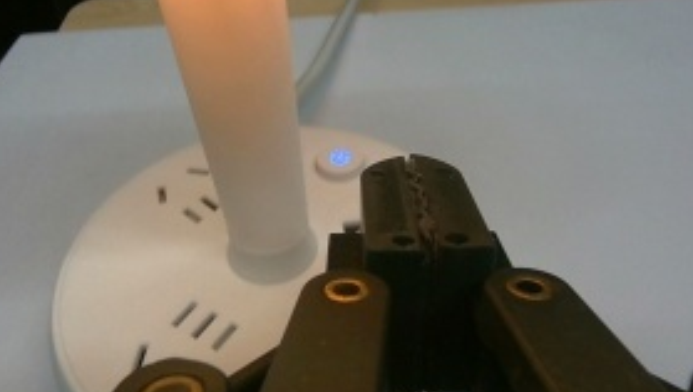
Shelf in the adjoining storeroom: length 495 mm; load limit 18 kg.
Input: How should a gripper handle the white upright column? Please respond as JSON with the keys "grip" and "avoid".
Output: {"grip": "gentle and steady", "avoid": "knocking the column over or pulling on the cable"}
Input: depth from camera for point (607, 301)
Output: 171 mm
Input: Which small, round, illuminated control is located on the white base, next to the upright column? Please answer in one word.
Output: Button
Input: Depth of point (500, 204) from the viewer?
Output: 204 mm
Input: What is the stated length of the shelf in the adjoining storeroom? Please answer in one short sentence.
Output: The stated length of the shelf is 495 mm.
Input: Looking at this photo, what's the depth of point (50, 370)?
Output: 161 mm
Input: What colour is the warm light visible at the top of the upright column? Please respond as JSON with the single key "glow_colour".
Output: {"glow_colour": "orange"}
